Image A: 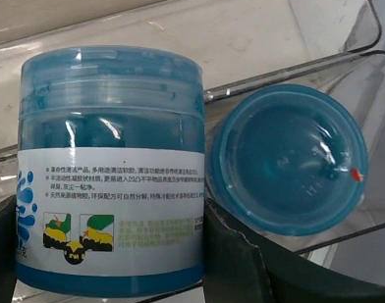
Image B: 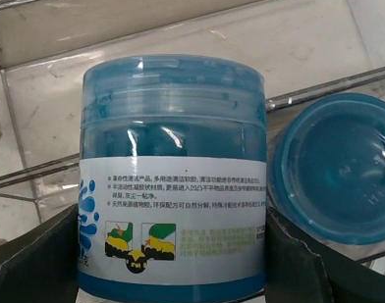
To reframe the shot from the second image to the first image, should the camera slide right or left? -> right
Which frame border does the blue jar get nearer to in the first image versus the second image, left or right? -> left
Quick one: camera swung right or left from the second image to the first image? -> right
